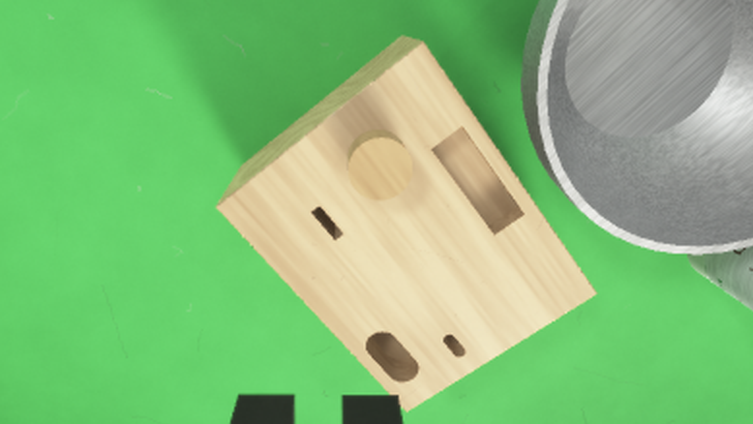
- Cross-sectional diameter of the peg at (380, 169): 0.9 in
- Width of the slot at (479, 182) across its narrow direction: 0.6 in
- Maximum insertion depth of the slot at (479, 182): 0.4 in
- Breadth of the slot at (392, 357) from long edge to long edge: 0.6 in
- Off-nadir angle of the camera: 20 deg
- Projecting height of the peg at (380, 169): 0.6 in
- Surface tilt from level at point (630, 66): 0 deg
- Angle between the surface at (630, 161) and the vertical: 48 deg
